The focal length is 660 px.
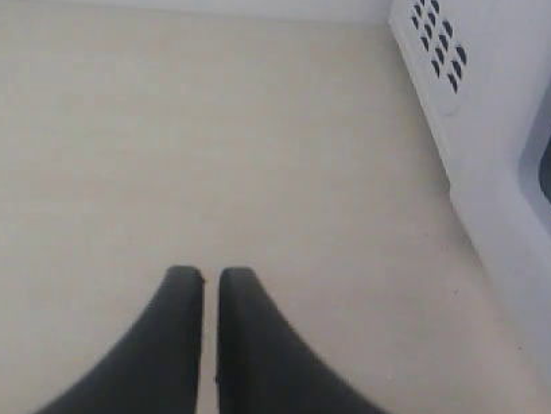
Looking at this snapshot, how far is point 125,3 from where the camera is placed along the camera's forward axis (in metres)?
0.635

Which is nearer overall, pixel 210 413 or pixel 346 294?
pixel 210 413

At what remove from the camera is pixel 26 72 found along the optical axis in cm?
53.0

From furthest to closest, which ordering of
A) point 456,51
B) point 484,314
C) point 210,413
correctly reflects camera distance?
1. point 456,51
2. point 484,314
3. point 210,413

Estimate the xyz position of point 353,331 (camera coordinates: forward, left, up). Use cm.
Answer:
(34.4, -3.9, -6.2)

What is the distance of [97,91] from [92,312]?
23.5cm

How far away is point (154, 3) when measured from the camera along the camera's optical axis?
63.5 centimetres

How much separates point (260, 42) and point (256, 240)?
0.274m

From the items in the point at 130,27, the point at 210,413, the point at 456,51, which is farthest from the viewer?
the point at 130,27

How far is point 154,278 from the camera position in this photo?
359 mm

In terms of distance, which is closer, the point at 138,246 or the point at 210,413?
the point at 210,413

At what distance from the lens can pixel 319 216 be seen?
41.3 cm

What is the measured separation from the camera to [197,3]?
635 millimetres

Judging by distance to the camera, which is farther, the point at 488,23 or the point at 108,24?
the point at 108,24

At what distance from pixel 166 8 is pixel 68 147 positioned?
24.7 cm

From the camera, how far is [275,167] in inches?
17.67

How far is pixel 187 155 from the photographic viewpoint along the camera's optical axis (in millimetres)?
452

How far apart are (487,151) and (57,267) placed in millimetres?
248

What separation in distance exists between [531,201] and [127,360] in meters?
0.295

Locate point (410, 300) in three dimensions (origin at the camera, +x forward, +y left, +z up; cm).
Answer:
(36.4, -7.1, -4.9)

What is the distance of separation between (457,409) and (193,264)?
150 mm

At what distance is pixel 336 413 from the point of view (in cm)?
7.3

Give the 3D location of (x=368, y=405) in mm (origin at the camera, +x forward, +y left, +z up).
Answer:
(75, -10, -21)
